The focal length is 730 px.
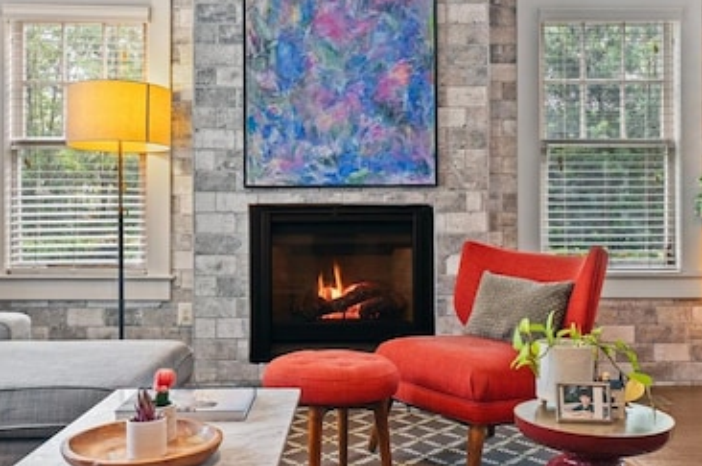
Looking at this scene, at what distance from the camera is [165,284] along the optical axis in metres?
4.48

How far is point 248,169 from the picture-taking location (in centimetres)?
410

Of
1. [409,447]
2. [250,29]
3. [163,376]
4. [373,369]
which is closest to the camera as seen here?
[163,376]

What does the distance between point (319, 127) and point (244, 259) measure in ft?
2.81

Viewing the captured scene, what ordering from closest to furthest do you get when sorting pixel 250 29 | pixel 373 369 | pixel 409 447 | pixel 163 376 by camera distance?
pixel 163 376, pixel 373 369, pixel 409 447, pixel 250 29

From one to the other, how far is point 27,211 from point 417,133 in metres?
2.43

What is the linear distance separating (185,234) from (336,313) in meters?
1.09

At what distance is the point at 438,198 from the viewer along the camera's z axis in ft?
13.6

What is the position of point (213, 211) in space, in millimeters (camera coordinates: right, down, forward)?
(-772, -120, 4110)

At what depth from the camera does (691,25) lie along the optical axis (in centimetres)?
445

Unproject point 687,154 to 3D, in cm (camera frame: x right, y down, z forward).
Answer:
(206, -48, 448)

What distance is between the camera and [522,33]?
445 cm

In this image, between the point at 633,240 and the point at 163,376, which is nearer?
the point at 163,376

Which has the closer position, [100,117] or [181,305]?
[100,117]

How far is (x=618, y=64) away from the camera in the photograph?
4501 mm

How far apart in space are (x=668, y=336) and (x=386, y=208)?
1968 mm

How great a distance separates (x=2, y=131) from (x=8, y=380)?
247 centimetres

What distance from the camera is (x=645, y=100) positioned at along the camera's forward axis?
4.51 metres

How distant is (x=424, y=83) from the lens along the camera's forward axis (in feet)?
13.4

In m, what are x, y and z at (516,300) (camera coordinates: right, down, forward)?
(0.71, 0.29, 3.13)

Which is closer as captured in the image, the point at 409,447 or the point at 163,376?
the point at 163,376

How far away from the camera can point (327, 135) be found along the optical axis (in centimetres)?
409

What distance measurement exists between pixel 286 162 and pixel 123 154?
3.43 ft
